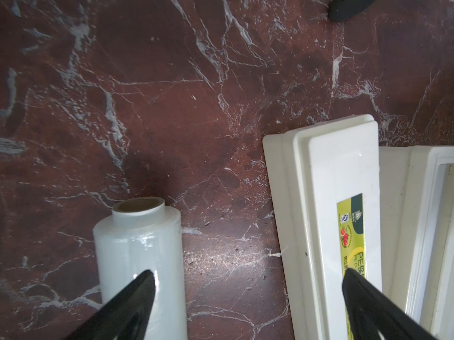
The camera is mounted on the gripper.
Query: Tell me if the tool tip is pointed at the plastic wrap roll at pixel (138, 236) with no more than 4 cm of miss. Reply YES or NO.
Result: NO
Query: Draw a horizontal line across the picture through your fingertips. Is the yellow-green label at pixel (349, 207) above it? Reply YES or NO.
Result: YES
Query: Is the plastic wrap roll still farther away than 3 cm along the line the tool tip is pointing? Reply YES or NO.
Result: YES
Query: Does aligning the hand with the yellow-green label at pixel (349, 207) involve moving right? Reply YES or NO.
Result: YES
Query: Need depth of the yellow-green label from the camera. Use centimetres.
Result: 17.1 cm
